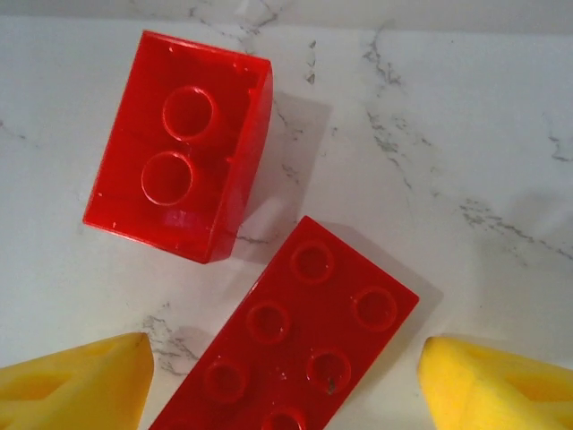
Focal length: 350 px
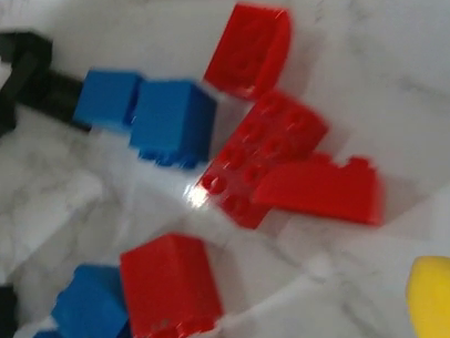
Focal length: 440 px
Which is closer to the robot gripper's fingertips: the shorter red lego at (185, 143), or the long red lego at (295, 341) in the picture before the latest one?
The long red lego.
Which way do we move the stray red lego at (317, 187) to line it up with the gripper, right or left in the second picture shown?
Left.
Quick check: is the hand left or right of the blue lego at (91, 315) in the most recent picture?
Right.
